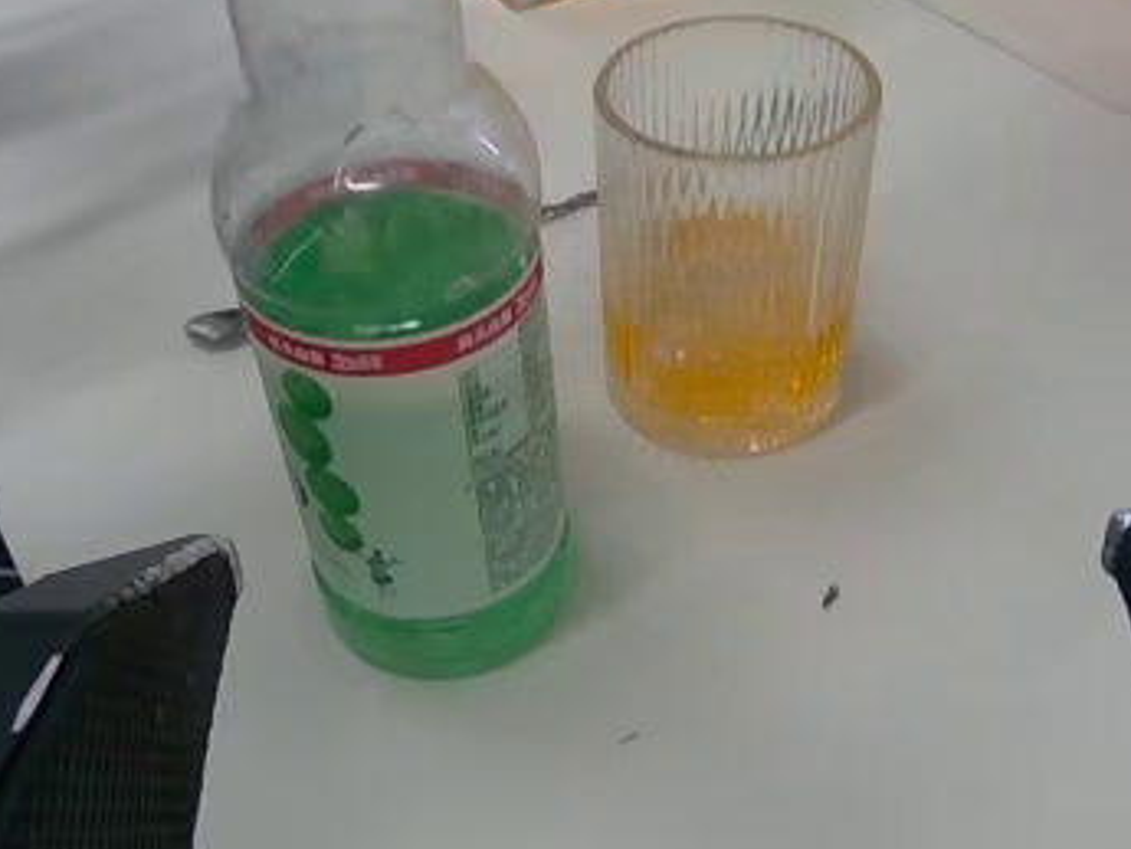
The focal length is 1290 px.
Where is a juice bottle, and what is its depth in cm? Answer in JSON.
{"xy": [375, 172], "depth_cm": 22.0}
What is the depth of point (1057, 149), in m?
0.444
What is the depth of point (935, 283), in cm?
39.6
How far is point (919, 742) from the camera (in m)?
0.284
